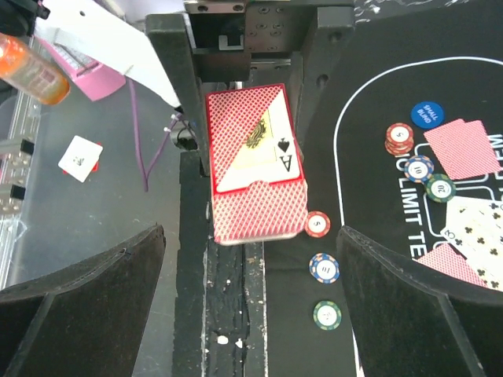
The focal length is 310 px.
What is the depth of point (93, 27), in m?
0.359
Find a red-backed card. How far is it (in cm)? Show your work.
Location: (259, 186)
Edge pixels: (211, 167), (300, 162)
Size in pixels = √((300 − 211)² + (167 − 162)²) = 89 px
Actual size ≈ 6.5 cm
Distance from the camera = focal length × actual size / size in pixels = 310 × 6.5 / 89 = 22.6 cm
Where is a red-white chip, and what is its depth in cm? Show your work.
Location: (318, 221)
Edge pixels: (315, 236), (321, 212)
Size in pixels = √((321 − 315)² + (236 − 212)²) = 25 px
Actual size ≈ 4.0 cm
Distance from the camera = focal length × actual size / size in pixels = 310 × 4.0 / 25 = 49.6 cm
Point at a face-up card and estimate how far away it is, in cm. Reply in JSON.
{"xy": [268, 157], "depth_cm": 22.1}
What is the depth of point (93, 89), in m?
0.674
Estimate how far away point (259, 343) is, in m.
0.479
